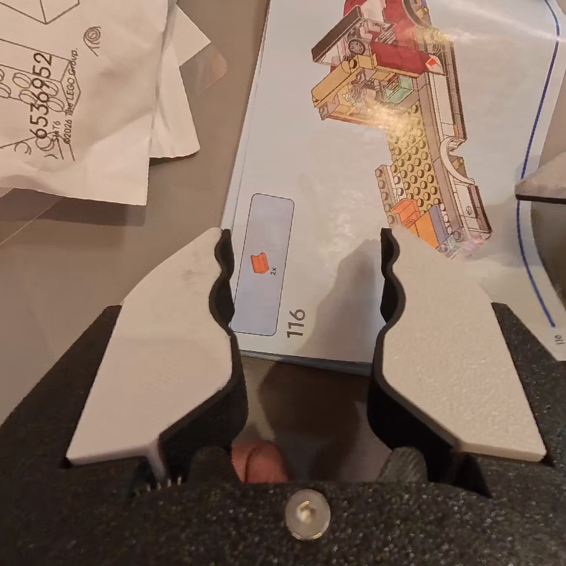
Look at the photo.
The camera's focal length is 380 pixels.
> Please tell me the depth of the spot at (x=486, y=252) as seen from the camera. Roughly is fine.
6 inches
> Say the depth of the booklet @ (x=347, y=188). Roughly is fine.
6 inches
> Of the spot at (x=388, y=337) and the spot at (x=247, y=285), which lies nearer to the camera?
the spot at (x=388, y=337)
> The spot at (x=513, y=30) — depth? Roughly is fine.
6 inches
